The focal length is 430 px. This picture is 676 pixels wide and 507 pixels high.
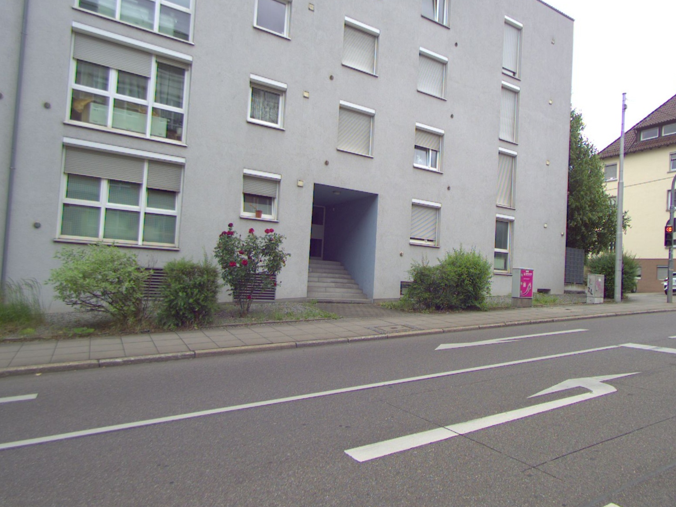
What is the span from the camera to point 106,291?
9.06 meters

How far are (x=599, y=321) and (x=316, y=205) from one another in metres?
11.9

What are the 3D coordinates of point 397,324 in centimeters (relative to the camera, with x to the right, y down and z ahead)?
(139, 160, 1005)

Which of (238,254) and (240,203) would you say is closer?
(238,254)

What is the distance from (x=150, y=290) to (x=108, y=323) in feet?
3.27

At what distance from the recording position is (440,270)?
12.7 m

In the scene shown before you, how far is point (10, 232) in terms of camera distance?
10.1 meters

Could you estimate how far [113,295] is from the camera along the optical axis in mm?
9151

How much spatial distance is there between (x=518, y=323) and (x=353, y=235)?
274 inches

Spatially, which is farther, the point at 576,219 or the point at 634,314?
the point at 576,219

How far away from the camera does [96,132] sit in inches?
429

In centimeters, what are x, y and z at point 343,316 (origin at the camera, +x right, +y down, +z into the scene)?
(14, 153, 1087)

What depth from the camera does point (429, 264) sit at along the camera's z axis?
13.3 m

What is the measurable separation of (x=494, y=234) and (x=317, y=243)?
763 centimetres

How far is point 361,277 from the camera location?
15440 millimetres

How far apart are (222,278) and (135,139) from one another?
4.14 meters

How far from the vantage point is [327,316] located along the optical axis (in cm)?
1088

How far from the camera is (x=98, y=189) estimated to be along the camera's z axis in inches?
438

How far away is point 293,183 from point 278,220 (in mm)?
1205

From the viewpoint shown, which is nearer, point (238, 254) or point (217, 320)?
point (217, 320)

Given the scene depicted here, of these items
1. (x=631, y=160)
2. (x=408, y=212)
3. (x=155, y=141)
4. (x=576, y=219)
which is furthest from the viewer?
(x=631, y=160)

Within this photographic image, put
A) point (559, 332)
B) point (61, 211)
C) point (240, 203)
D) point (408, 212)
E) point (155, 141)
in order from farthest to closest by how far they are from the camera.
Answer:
point (408, 212), point (240, 203), point (155, 141), point (61, 211), point (559, 332)

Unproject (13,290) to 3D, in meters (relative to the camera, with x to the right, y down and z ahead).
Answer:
(-7.43, 0.81, 10.11)
